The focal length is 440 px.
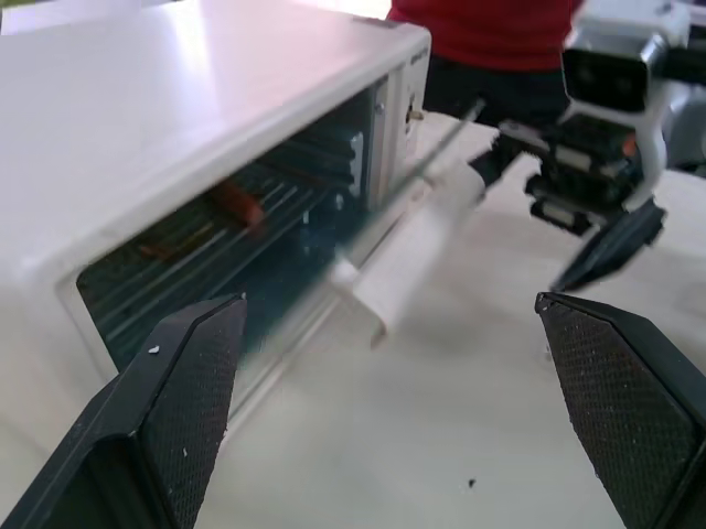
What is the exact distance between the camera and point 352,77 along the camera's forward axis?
23.9cm

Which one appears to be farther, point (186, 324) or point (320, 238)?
point (320, 238)

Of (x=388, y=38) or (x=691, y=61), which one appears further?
(x=388, y=38)

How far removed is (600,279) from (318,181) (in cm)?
23.6

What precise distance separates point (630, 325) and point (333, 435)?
0.226 m

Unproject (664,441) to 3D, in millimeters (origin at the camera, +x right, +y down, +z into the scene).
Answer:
(45, 25, 62)

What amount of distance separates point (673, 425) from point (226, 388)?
0.076 m

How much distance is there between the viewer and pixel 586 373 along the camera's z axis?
83mm

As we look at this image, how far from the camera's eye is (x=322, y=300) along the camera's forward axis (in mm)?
343

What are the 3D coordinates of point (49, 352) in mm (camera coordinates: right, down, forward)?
(-100, 28, 143)

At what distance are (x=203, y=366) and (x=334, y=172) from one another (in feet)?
0.981

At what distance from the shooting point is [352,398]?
291mm

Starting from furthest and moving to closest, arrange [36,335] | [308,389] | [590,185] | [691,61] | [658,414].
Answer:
1. [308,389]
2. [590,185]
3. [691,61]
4. [36,335]
5. [658,414]

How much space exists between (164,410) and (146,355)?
0.037ft

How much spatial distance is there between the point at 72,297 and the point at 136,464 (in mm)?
105

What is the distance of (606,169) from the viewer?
0.216 meters

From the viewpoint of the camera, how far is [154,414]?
61mm

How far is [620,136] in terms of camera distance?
212mm

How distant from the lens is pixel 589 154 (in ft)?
0.713

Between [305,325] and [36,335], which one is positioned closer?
[36,335]

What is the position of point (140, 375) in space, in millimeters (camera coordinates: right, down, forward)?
(-32, 16, 66)

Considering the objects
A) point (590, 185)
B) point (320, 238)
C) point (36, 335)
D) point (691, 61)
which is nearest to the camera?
point (36, 335)

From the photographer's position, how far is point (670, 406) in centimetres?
6.2
